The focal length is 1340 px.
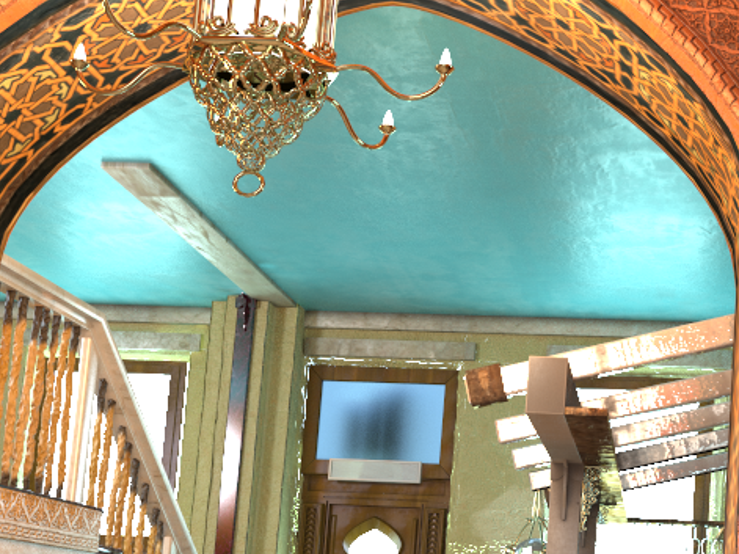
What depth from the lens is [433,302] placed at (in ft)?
41.9

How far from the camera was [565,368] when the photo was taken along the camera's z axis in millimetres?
5900

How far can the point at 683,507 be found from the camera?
12.4 meters

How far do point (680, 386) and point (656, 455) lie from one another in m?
2.20

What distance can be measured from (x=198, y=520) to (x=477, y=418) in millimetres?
2827

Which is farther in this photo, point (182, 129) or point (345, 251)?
point (345, 251)

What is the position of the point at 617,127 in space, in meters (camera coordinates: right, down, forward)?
(1.49, -0.90, 8.22)

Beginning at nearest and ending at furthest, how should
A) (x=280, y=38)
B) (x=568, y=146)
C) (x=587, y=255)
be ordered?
(x=280, y=38), (x=568, y=146), (x=587, y=255)

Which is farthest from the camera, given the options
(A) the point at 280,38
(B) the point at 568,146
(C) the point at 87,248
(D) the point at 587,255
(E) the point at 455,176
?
(C) the point at 87,248

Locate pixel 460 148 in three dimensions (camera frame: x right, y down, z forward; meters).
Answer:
(0.58, -0.81, 8.82)

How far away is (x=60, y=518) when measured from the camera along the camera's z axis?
24.6 feet

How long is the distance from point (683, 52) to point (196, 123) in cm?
428

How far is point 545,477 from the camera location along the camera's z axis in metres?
9.63

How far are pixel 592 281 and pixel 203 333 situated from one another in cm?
420

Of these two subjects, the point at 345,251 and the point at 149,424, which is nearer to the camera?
the point at 345,251

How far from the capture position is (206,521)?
12636mm

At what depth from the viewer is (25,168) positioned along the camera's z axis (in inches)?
267

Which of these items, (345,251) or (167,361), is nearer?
(345,251)

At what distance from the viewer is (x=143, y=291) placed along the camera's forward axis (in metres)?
13.3

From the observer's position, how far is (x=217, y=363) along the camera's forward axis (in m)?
13.3

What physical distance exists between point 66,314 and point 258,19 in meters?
3.78

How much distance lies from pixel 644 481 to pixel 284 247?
11.7 ft

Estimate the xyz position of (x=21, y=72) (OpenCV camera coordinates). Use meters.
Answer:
(-1.50, -0.85, 6.26)
